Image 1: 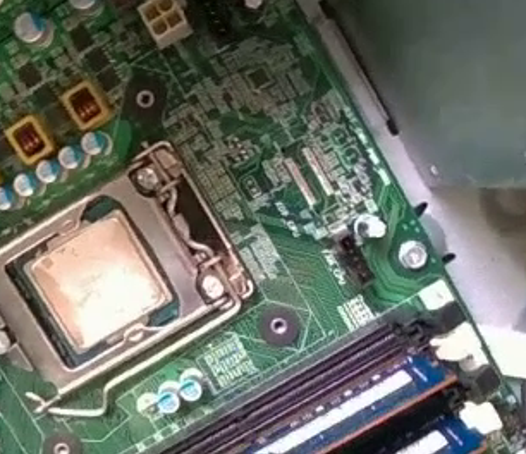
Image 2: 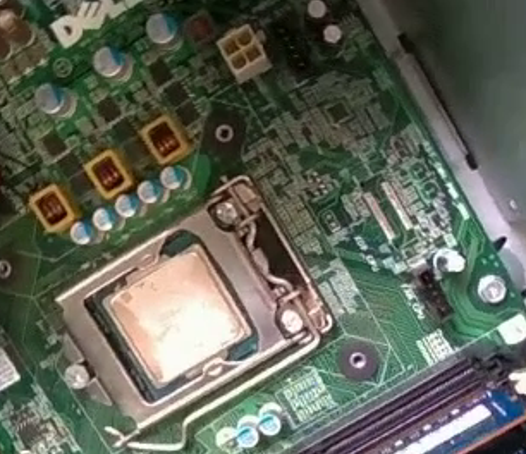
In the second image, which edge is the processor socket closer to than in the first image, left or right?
right

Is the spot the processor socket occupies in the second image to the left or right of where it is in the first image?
right

